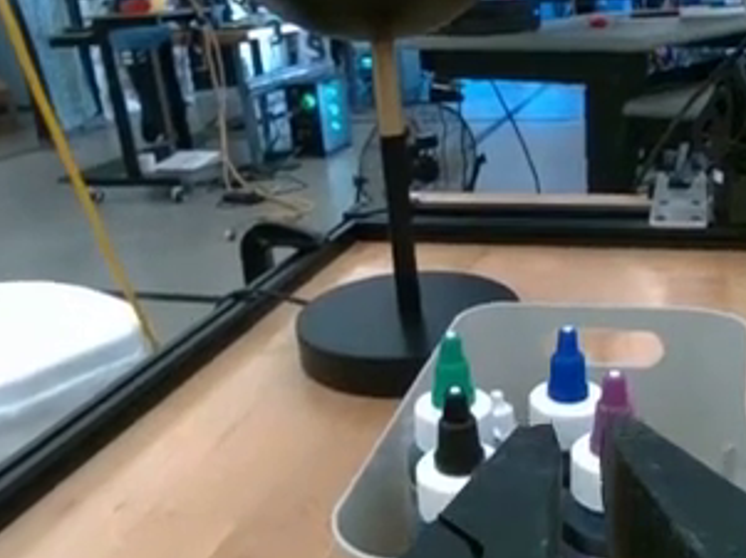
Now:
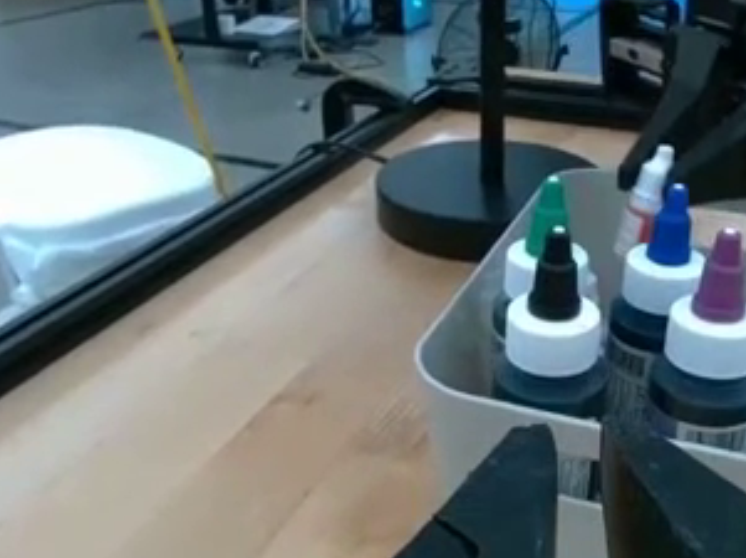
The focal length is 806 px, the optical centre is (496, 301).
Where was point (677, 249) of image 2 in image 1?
[574, 386]
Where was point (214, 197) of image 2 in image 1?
[141, 344]
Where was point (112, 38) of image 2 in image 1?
[31, 186]
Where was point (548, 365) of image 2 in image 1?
hidden
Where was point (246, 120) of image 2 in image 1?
[173, 255]
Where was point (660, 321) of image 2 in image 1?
[566, 457]
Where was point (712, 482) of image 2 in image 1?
on the gripper
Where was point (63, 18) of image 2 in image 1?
out of view
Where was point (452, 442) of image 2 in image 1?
out of view
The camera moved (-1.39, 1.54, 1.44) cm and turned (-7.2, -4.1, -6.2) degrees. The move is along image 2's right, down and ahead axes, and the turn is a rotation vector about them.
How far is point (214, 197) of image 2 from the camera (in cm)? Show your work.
Match in image 1: (141, 344)
Lens distortion: small
Corrected for the turn = (141, 344) rotated by (7.2, 4.1, 6.2) degrees = (209, 208)
Parallax in y = 208 − 197 = 11 px
Pixels from centre = 208 − 301 = -93 px
Depth = (focal length × move down − pixels from centre × move ahead) ÷ parallax = (806 × 1.54 − (-93) × 1.44) ÷ 11 = (1241.24 − (-133.92)) ÷ 11 = 1375.16 ÷ 11 = 125.0 cm
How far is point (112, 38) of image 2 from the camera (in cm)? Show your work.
Match in image 1: (31, 186)
Lens distortion: small
Corrected for the turn = (31, 186) rotated by (7.2, 4.1, 6.2) degrees = (113, 40)
Parallax in y = 40 − 38 = 2 px, too small to triangulate
Depth ≈ 465.2 cm
